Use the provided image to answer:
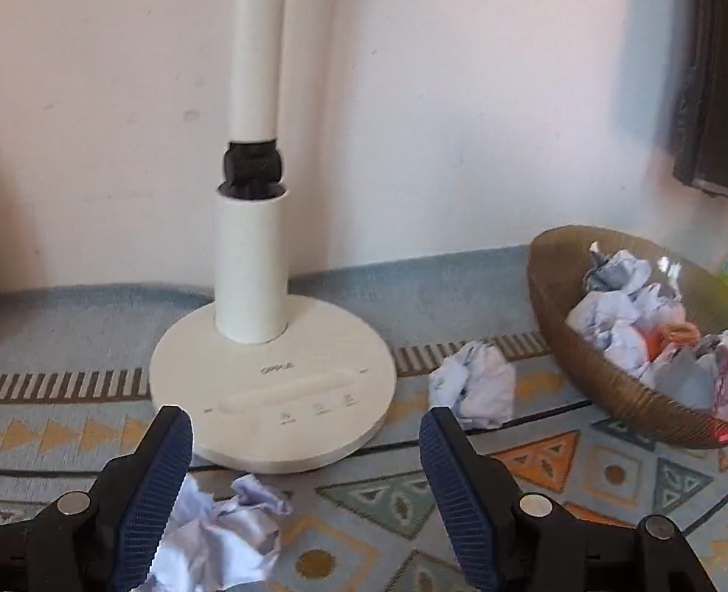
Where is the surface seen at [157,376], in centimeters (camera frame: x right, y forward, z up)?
(-12.4, 25.1, -4.9)

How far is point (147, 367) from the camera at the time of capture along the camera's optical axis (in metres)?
0.276

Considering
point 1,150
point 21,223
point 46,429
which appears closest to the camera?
point 46,429

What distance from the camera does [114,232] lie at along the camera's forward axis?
0.303 metres

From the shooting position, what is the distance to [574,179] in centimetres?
40.5

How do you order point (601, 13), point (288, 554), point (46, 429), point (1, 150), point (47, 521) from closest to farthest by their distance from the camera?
1. point (47, 521)
2. point (288, 554)
3. point (46, 429)
4. point (1, 150)
5. point (601, 13)

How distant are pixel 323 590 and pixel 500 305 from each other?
11.60 inches

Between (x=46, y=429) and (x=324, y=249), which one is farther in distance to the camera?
(x=324, y=249)

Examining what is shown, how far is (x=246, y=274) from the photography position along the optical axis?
0.871 feet

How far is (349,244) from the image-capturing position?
1.218 feet

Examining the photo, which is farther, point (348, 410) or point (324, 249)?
point (324, 249)

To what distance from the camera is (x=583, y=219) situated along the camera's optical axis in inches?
17.09

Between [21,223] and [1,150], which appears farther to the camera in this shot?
[21,223]

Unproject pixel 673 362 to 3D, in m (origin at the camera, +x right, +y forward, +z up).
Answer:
(0.187, 0.223, -0.039)

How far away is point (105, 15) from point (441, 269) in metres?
0.339

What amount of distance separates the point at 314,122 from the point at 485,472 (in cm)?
27.8

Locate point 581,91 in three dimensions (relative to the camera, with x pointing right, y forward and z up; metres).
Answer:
(0.207, 0.355, 0.185)

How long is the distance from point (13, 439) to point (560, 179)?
48.7 cm

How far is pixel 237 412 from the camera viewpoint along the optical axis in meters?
0.240

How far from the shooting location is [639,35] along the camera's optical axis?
0.336 metres

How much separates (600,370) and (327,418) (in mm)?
163

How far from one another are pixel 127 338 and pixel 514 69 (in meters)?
0.372

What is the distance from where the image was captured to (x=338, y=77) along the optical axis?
0.295 meters
